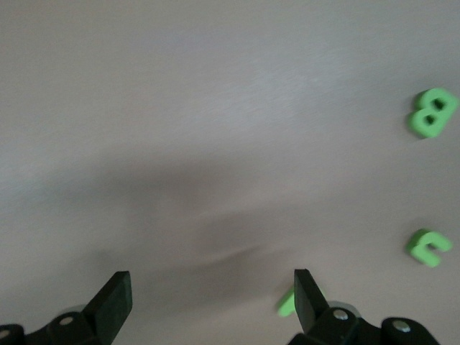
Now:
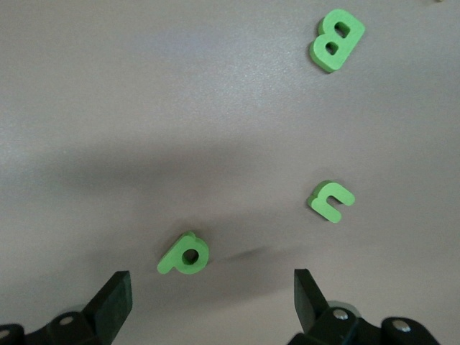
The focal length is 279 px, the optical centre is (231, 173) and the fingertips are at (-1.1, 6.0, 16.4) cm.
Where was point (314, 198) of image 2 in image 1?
[414, 246]
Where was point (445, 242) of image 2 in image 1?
out of view
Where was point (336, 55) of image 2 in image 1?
[433, 125]
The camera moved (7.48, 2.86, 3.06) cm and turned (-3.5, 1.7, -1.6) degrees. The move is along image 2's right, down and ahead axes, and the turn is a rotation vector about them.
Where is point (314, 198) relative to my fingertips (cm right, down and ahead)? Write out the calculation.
Same point in image 1: (414, 246)
Lens distortion: small
Corrected for the turn = (414, 246) rotated by (3.5, -1.7, 1.6) degrees = (398, 232)
Shift in x = 398 - 314 = 84 px
Pixels from centre = 398 - 231 = 167 px
Depth = (focal length · move right - pixels from centre · move ahead) / shift = (279 · 7.48 - 167 · 3.06) / 84 = (2086.92 - 511.02) / 84 = 1575.9 / 84 = 18.8 cm
Right of the camera = (x - centre x) · depth / focal length = (314 - 231) · 18.8 / 279 = 5.6 cm
Down from the camera = (y - centre y) · depth / focal length = (198 - 173) · 18.8 / 279 = 1.7 cm
From the fingertips = (right, down, depth) - fingertips = (5.6, 1.7, 18.8) - (-1.1, 6.0, 16.4) = (6.7, -4.3, 2.4) cm
Would the fingertips close on that exact spot? no
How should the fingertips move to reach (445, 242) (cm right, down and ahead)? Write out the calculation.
Same point in image 1: out of view, so can't triangulate
Depth ≈ 20.2 cm
Right of the camera ≈ 15.7 cm
Down from the camera ≈ 5.1 cm
From the fingertips = (right, down, depth) - fingertips = (15.7, 5.1, 20.2) - (-1.1, 6.0, 16.4) = (16.8, -0.9, 3.8) cm
Would the fingertips close on that exact spot? no
